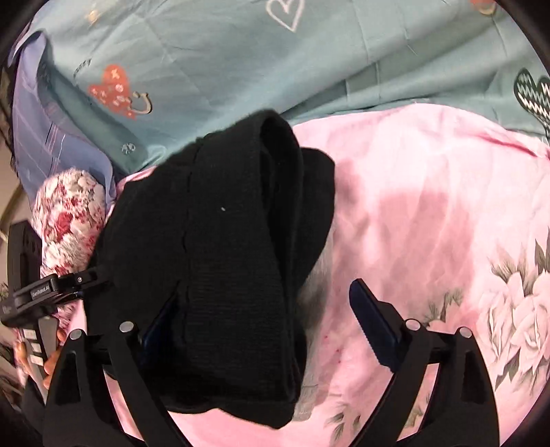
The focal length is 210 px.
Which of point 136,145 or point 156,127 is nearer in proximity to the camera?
point 156,127

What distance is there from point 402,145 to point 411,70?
0.106m

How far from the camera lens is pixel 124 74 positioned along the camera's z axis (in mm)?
216

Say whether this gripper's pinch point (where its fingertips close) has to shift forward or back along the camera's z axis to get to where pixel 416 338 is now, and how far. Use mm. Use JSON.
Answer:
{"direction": "back", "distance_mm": 72}

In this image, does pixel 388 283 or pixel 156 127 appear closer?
pixel 388 283

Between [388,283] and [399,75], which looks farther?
[399,75]

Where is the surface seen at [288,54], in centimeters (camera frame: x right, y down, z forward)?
(1.9, -20.1, 18.7)

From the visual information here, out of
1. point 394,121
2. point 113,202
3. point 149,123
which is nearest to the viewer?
point 394,121

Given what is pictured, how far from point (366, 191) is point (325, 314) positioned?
11.6 cm

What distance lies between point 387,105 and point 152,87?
348mm

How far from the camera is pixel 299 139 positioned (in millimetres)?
236

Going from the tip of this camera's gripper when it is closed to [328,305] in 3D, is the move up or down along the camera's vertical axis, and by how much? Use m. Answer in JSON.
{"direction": "down", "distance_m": 0.027}

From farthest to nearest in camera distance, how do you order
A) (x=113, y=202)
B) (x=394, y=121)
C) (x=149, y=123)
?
(x=113, y=202) > (x=149, y=123) > (x=394, y=121)

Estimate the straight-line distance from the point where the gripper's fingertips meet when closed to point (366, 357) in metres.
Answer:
0.096

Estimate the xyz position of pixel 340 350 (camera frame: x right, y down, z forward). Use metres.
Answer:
(0.053, 0.097, 0.137)

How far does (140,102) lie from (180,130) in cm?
10.2

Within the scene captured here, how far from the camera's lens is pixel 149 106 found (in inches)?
11.43

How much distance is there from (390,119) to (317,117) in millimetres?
92

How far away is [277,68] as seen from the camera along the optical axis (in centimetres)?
20.7

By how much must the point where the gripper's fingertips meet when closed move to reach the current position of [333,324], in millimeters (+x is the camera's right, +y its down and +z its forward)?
(47, 42, 19)

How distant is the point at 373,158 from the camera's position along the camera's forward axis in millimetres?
187

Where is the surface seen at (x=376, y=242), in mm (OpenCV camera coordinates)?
(88, 14, 163)

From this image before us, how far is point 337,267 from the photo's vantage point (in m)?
0.167

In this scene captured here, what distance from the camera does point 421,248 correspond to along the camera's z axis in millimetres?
144

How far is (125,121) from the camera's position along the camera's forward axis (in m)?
0.345

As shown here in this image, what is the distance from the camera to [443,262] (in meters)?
0.131

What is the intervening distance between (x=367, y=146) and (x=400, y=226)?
91 millimetres
